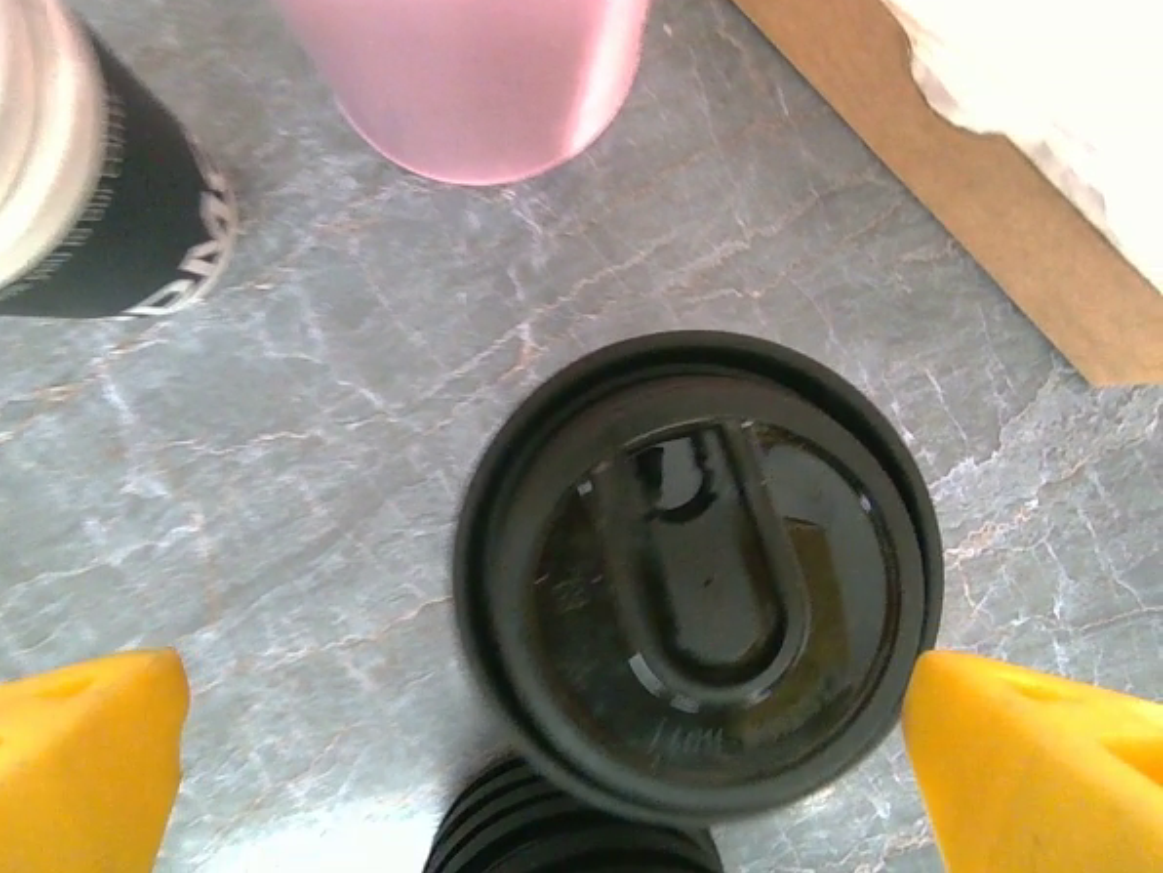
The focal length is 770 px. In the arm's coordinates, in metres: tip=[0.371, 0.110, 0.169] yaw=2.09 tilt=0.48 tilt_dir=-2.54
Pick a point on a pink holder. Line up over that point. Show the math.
Pink holder: pixel (471, 57)
Spot straight below the gripper: (556, 623)
Error right in the picture ~ -0.019 m
Error up in the picture ~ 0.111 m
Picture right, in the arm's axes = (cos(yaw), sin(yaw)) = (cos(2.09), sin(2.09)) = (-0.496, 0.868)
Picture up, in the arm's axes = (-sin(yaw), cos(yaw)) = (-0.868, -0.496)
Move = error right * picture right + error up * picture up = -0.019 * (-0.496, 0.868) + 0.111 * (-0.868, -0.496) = (-0.087, -0.072) m
Goal = tip + move = (0.371, 0.110) + (-0.087, -0.072) = (0.284, 0.038) m
Length of the move = sqrt((-0.087)**2 + (-0.072)**2) = 0.113 m
Lined up to begin with (within 0.02 m)? 0.113 >= 0.02, so no
